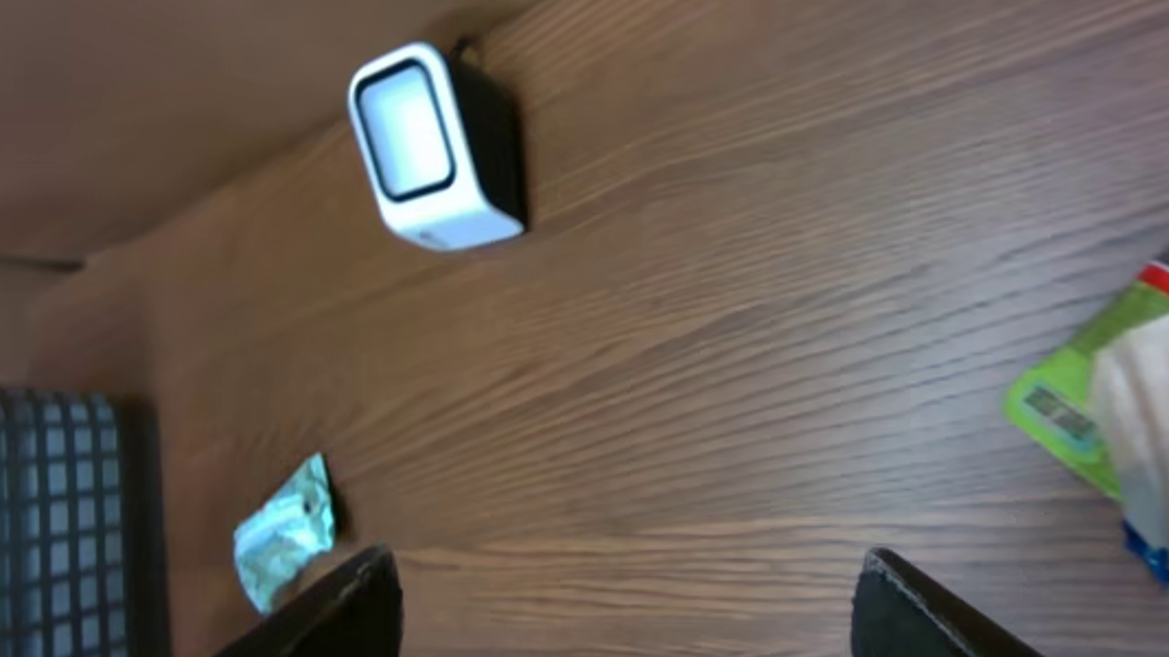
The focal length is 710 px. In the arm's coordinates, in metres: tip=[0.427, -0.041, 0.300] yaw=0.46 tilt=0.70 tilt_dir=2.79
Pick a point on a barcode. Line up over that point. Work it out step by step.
Barcode: at (1060, 415)
Spot straight below the gripper: (929, 426)
Offset right in the picture ≈ 0.057 m
Offset up in the picture ≈ 0.010 m
Picture right, in the arm's axes = (cos(yaw), sin(yaw)) = (cos(0.46), sin(0.46)) = (0.896, 0.444)
Picture up, in the arm's axes = (-sin(yaw), cos(yaw)) = (-0.444, 0.896)
Move = offset right × picture right + offset up × picture up = 0.057 × (0.896, 0.444) + 0.010 × (-0.444, 0.896) = (0.047, 0.034) m
New position = tip + move = (0.427, -0.041) + (0.047, 0.034) = (0.474, -0.007) m
Length of the move = √(0.047² + 0.034²) = 0.058 m
Already lined up (within 0.02 m)? 0.058 ≥ 0.02, so no
